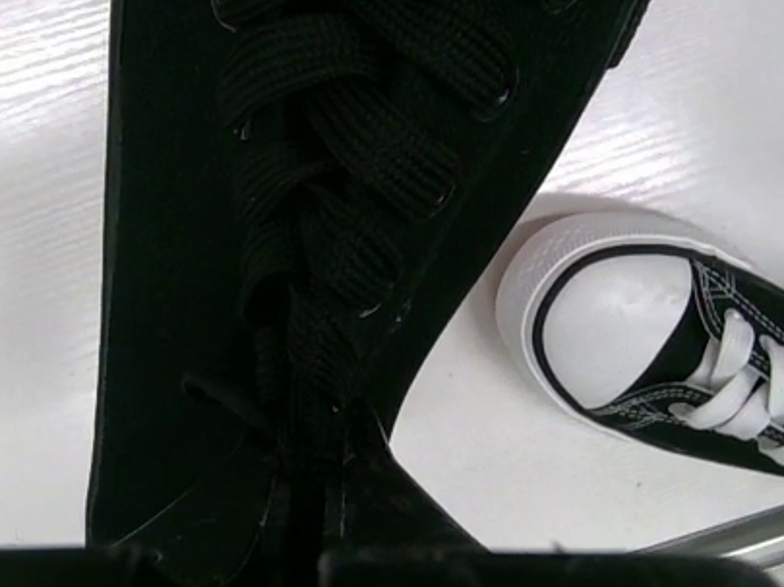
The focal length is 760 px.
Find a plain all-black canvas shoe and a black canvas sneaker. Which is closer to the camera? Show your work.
Plain all-black canvas shoe: at (366, 41), depth ~ 11.4 cm
Black canvas sneaker: at (641, 322), depth ~ 27.3 cm
Depths: 11.4 < 27.3
Answer: plain all-black canvas shoe
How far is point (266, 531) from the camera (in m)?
0.082
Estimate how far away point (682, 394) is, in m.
0.279
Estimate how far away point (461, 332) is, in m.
0.317
